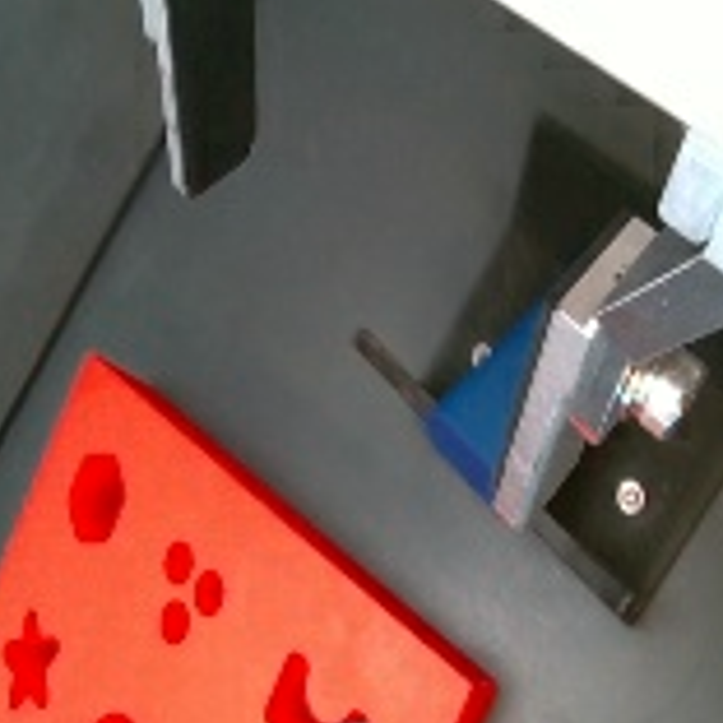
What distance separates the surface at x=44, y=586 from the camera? 345 mm
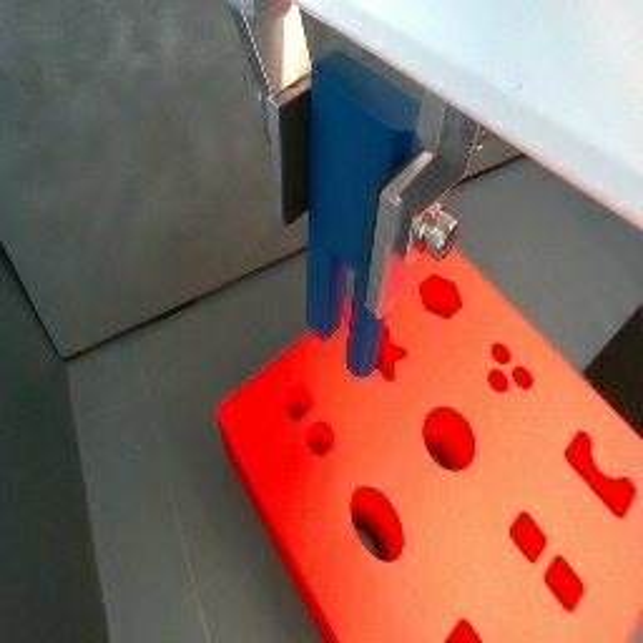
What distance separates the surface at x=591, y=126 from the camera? 61 mm
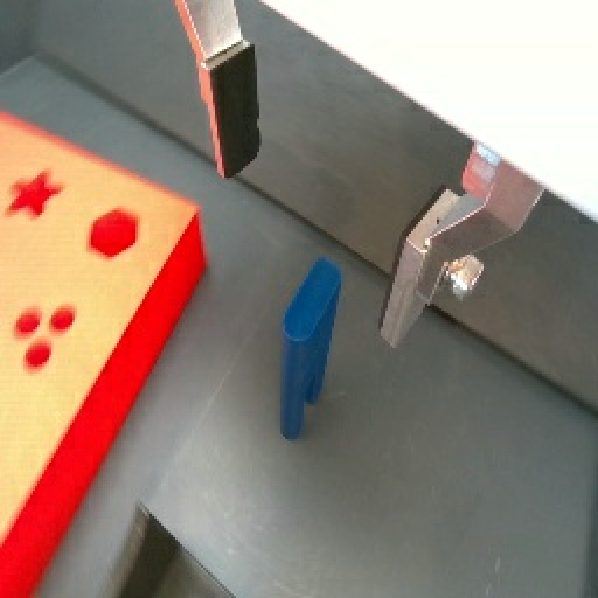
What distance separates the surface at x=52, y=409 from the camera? 196 mm
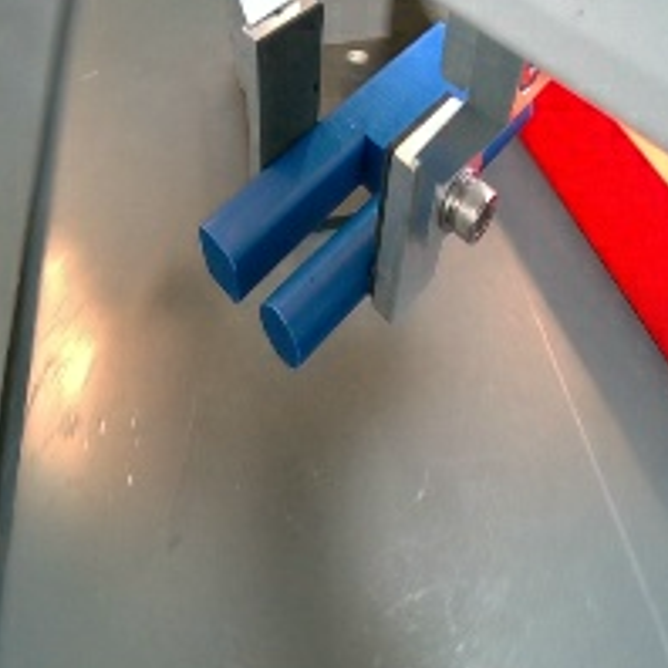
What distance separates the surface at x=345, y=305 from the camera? 141 mm
